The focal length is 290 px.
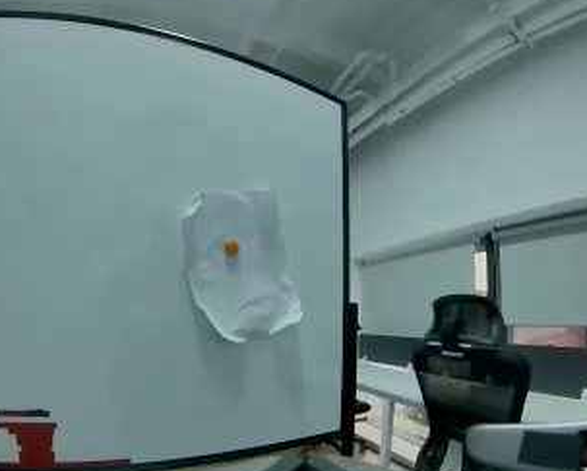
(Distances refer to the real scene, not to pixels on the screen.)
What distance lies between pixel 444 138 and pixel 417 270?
1.141m

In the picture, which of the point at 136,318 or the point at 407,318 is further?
the point at 407,318

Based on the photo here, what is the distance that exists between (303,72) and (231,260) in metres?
2.948

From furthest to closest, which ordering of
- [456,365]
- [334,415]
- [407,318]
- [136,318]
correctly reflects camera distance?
[407,318] → [456,365] → [334,415] → [136,318]

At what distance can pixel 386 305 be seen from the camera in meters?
2.688

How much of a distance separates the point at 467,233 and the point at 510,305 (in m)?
0.620

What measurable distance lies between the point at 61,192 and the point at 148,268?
203mm

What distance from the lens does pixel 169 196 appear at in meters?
0.535

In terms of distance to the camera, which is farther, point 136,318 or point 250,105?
point 250,105

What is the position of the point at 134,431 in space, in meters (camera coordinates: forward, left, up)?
(0.389, 0.280, -0.319)

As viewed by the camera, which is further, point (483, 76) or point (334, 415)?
point (483, 76)

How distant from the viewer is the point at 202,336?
0.497m

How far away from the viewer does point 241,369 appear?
1.690 feet

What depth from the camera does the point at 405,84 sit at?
2.356 meters

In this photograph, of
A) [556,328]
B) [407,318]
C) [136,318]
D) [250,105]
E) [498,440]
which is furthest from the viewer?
[407,318]

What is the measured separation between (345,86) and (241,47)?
105.8cm

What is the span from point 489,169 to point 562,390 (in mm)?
1540

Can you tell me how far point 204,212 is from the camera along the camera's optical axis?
0.556 meters

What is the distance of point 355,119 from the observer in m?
2.870

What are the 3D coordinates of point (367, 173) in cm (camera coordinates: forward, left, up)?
(308.2, -76.0, 66.4)

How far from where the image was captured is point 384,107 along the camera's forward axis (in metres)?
2.613

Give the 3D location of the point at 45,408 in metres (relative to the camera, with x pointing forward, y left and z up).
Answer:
(0.332, 0.407, -0.249)

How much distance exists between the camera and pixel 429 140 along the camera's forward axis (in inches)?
96.33
